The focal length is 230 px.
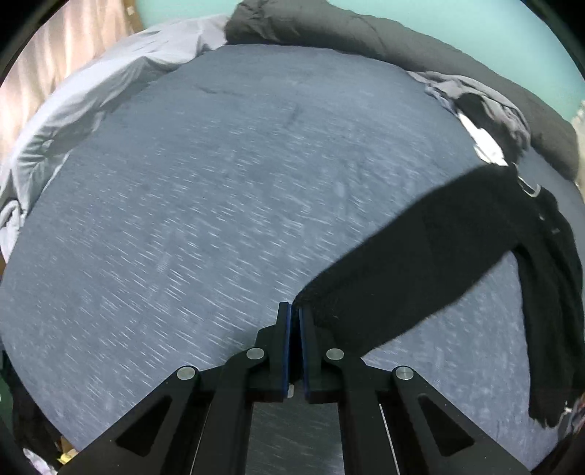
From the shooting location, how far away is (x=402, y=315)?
0.546 ft

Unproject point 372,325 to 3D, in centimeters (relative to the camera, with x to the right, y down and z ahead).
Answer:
(6.1, 6.0, 16.1)

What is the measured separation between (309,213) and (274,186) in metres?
0.050

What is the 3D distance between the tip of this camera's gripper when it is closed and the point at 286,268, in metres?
0.067

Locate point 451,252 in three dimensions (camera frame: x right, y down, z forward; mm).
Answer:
(167, 4, 194)

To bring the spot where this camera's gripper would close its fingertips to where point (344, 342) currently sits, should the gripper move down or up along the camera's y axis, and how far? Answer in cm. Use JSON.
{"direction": "down", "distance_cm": 3.5}

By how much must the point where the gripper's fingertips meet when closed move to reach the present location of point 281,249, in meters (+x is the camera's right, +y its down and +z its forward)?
(-0.010, -0.034, 0.072)

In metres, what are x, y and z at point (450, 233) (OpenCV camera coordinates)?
(0.175, -0.017, 0.205)

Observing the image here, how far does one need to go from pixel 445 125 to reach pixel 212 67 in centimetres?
61.2

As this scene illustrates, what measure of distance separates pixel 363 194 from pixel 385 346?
0.538ft

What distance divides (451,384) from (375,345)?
0.108 metres

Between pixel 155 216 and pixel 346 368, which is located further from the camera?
pixel 155 216

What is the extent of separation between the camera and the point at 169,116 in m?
0.307

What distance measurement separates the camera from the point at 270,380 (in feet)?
0.206

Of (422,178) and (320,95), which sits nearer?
(422,178)

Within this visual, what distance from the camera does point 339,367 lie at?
6.5 cm

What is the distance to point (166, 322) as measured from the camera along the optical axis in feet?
0.526

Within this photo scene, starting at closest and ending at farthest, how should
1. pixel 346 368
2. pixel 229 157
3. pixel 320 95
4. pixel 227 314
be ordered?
pixel 346 368 < pixel 227 314 < pixel 229 157 < pixel 320 95

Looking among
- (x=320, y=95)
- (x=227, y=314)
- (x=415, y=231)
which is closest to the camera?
(x=227, y=314)

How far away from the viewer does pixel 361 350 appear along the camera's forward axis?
160mm

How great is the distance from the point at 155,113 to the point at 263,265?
38.2cm

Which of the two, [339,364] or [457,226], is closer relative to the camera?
[339,364]

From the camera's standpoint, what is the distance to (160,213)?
21.1cm

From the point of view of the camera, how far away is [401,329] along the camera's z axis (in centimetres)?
17.0

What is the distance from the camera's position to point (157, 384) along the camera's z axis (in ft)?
0.433

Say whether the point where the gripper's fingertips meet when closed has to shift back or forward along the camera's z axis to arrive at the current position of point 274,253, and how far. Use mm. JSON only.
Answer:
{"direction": "forward", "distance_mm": 70}

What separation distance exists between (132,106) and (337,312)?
0.571 metres
